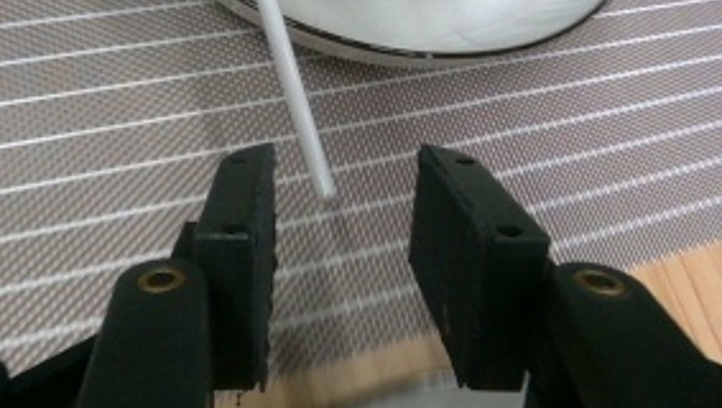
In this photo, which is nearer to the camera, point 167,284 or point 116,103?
point 167,284

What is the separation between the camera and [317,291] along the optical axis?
0.15m

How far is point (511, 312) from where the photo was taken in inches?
3.10

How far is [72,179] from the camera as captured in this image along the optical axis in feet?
0.45

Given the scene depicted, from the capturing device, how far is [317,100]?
168 millimetres

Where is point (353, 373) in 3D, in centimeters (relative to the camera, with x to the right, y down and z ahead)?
(-0.2, 4.3, 14.6)

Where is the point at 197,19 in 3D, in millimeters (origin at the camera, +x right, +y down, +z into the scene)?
(-51, -58, 165)

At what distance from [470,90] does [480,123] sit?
0.040ft

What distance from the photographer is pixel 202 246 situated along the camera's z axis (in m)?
0.07

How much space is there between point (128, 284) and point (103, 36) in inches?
4.62

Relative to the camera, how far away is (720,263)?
0.19 m

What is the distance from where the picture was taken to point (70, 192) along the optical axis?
0.14 meters

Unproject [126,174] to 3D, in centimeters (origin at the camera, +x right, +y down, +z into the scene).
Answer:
(-6.3, -0.8, 14.3)

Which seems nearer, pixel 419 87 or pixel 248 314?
pixel 248 314

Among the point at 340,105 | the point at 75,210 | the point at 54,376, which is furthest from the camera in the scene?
the point at 340,105

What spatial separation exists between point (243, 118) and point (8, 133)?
2.52 inches

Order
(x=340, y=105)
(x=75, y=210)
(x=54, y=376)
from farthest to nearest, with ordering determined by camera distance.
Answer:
(x=340, y=105), (x=75, y=210), (x=54, y=376)

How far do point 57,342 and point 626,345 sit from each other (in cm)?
11.9

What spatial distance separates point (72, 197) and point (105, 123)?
23 mm

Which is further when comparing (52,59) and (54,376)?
(52,59)

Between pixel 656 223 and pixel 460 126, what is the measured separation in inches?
2.79

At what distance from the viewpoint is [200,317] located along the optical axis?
0.200ft

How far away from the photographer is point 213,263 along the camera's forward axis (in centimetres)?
7.1
